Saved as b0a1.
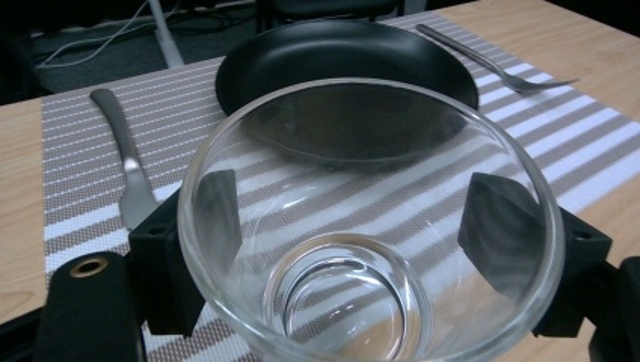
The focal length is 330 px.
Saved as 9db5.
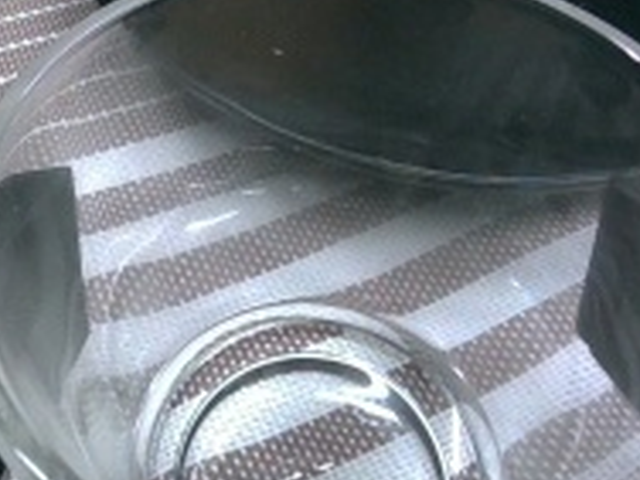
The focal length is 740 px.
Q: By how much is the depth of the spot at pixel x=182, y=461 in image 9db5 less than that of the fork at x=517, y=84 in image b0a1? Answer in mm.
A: 200 millimetres
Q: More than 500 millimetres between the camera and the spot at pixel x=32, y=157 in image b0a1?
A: no
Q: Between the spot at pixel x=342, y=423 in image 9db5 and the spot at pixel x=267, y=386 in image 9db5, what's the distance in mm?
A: 15 millimetres
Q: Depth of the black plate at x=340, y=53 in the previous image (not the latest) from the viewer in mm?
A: 326 millimetres
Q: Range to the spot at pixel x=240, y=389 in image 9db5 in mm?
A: 129 millimetres
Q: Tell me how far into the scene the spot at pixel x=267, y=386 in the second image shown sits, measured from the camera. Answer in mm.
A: 131 millimetres
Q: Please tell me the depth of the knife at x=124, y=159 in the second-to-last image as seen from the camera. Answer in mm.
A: 228 millimetres
